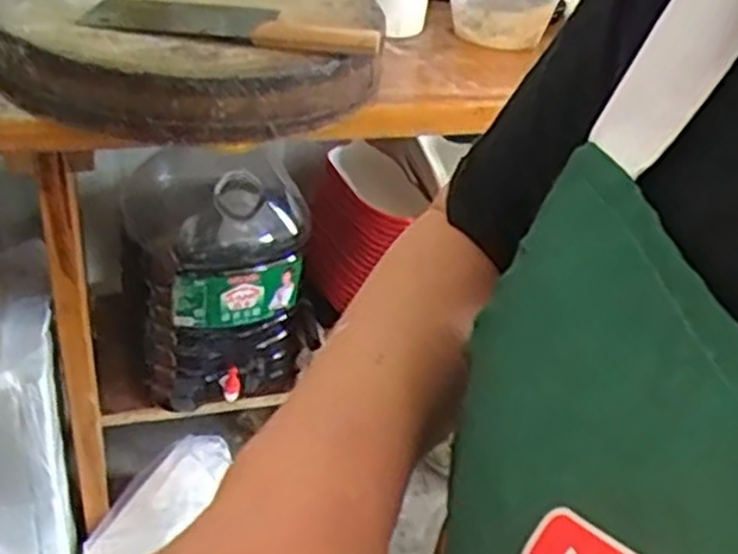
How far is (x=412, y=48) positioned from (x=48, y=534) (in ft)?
2.502

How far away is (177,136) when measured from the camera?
0.766 meters

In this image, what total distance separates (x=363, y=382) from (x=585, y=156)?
99 mm

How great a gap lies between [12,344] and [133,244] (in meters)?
0.284

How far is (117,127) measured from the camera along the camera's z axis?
747 mm

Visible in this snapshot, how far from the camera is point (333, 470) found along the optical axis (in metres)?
0.226

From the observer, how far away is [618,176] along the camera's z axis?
0.702 ft

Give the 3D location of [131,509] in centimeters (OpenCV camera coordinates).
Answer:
(-33.5, 32.7, 117.8)

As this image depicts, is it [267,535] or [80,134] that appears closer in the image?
[267,535]

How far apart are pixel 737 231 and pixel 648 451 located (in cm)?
5.4

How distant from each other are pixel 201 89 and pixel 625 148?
59.3 centimetres

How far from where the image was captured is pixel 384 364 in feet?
0.902

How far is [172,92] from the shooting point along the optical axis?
2.432ft

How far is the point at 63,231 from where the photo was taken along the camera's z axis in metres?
0.882

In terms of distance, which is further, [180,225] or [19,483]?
[180,225]

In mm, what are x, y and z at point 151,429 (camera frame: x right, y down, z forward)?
(-354, 248, 1358)

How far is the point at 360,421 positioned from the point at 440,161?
1143 mm

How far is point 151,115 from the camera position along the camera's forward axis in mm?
750

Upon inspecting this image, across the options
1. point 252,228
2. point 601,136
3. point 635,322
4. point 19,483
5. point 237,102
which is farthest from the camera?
point 252,228

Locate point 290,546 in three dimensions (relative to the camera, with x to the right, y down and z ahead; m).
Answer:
(-0.019, 0.065, 0.203)

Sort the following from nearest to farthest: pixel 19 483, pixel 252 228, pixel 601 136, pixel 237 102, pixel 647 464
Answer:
1. pixel 647 464
2. pixel 601 136
3. pixel 237 102
4. pixel 19 483
5. pixel 252 228

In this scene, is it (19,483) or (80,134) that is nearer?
(80,134)

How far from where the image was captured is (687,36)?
0.674 ft
